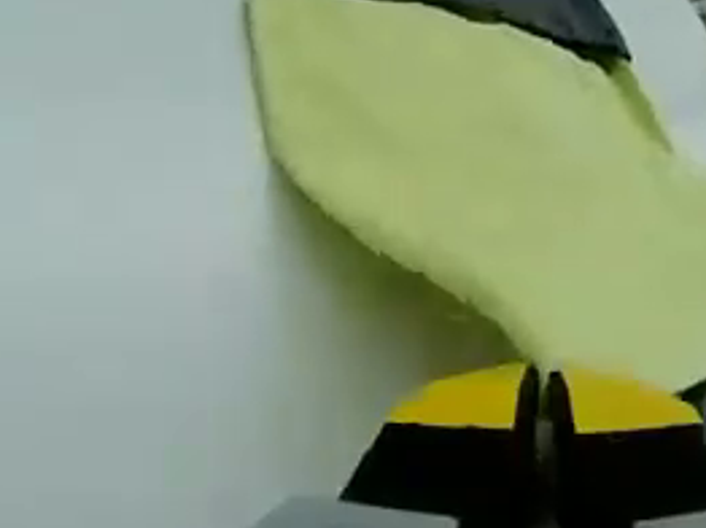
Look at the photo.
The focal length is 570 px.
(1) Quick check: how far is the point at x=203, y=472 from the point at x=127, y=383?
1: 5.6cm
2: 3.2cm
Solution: 2
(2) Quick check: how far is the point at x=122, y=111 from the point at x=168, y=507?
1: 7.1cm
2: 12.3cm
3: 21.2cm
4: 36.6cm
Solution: 2
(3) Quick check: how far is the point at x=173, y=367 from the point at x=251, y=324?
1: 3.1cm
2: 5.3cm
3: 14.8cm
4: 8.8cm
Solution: 1
